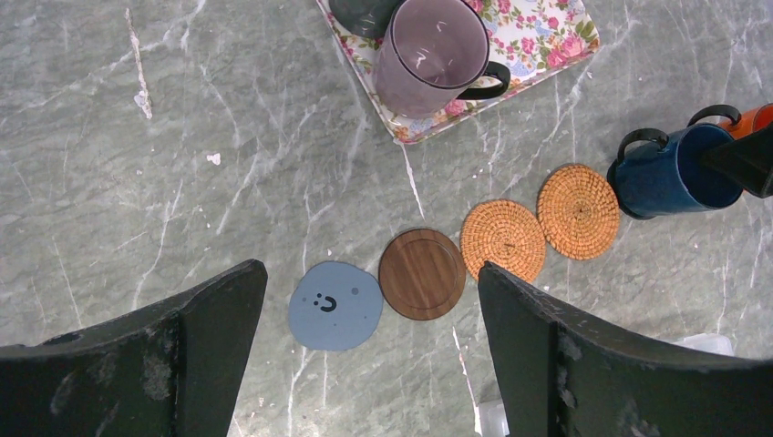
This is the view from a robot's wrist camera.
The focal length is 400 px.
Query: Which way does the glossy orange mug @ (749, 122) travel if it's shoved inward, toward the photo's middle, right or left?
Result: left
Query: For someone behind the camera facing the same way, is the glossy orange mug @ (749, 122) on their right-hand side?
Result: yes
